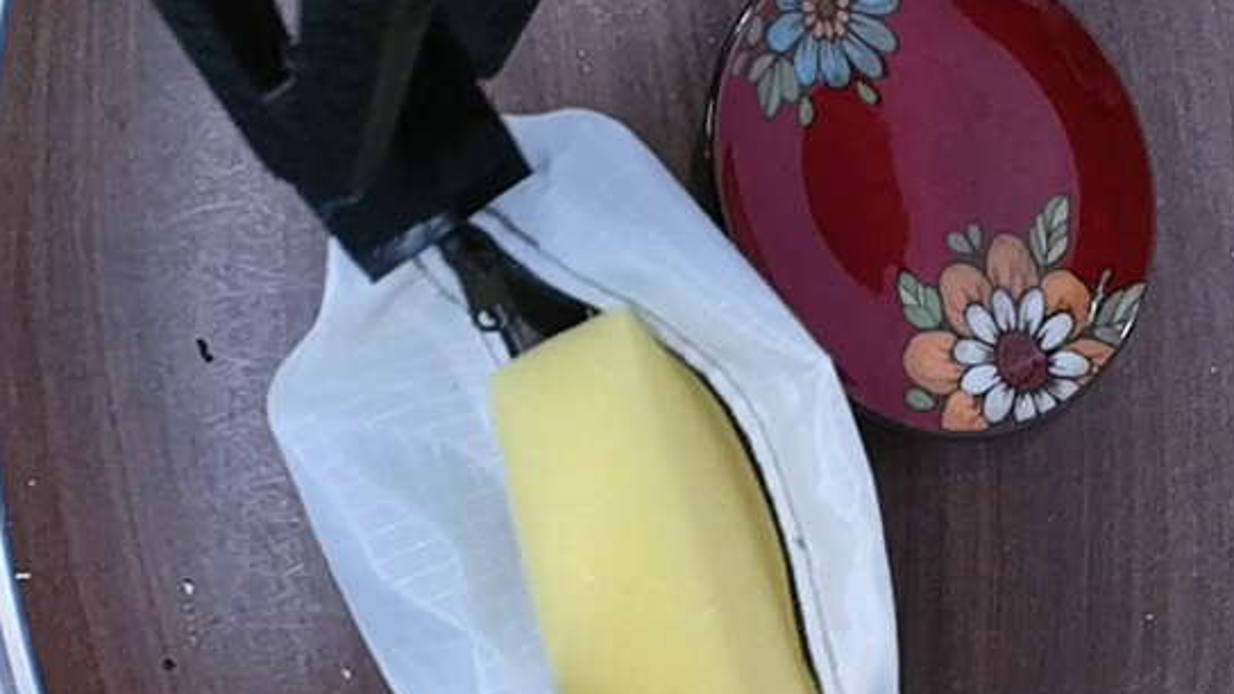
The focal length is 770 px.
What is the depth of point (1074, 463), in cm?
23.7
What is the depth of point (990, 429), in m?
0.211
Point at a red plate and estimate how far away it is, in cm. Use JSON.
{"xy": [928, 148], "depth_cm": 22.1}
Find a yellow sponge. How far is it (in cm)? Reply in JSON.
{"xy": [645, 527], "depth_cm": 11.8}
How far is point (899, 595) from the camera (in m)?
0.228
